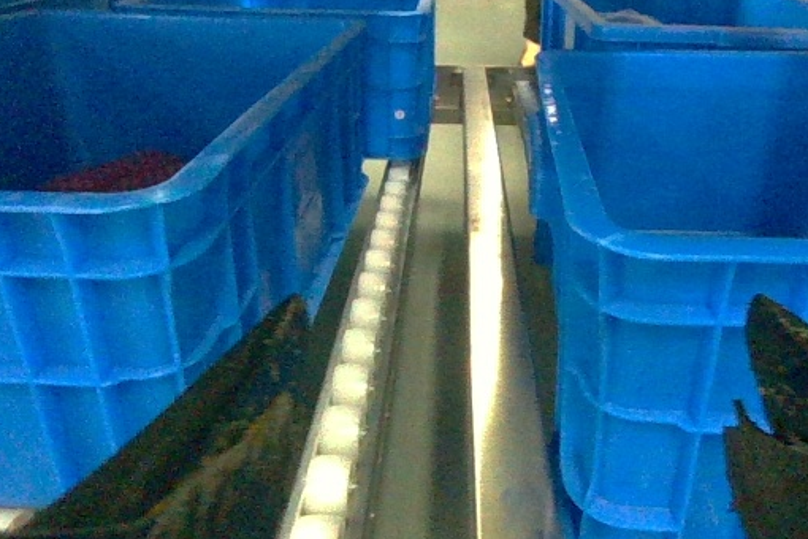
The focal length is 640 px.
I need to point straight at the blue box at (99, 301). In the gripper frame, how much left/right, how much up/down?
5.7 in left; 3.4 in down
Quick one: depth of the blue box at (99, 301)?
9.1 in
